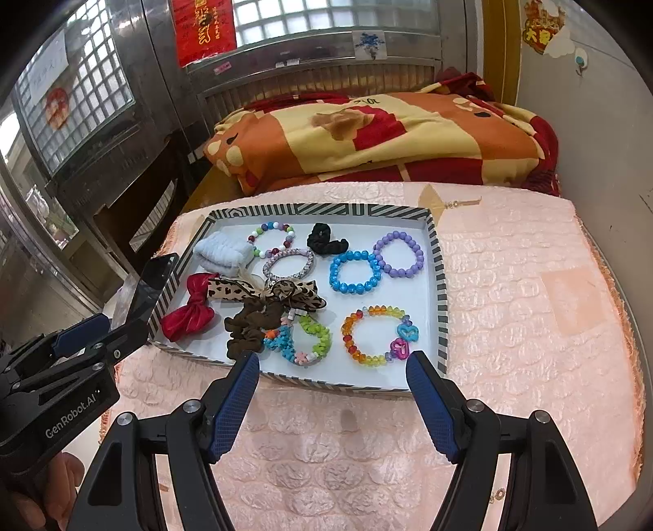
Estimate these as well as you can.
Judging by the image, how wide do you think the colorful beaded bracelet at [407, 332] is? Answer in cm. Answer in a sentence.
Edge to edge, the colorful beaded bracelet at [407, 332] spans 7.4 centimeters.
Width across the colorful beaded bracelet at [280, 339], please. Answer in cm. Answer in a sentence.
The colorful beaded bracelet at [280, 339] is roughly 5.4 centimeters across.
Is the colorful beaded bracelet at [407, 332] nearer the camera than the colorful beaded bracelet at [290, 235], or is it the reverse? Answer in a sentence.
Of the colorful beaded bracelet at [407, 332] and the colorful beaded bracelet at [290, 235], the shallower in depth is the colorful beaded bracelet at [407, 332].
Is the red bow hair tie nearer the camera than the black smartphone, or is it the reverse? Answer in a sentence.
Depth-wise, of the red bow hair tie and the black smartphone, the nearer is the red bow hair tie.
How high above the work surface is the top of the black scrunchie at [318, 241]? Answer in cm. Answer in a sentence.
Measured up from the work surface, the highest point of the black scrunchie at [318, 241] is at 2.1 centimeters.
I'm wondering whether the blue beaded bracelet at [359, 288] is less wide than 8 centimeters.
Yes.
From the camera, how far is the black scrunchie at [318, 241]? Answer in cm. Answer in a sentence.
The distance between the lens and the black scrunchie at [318, 241] is 30.3 centimeters.
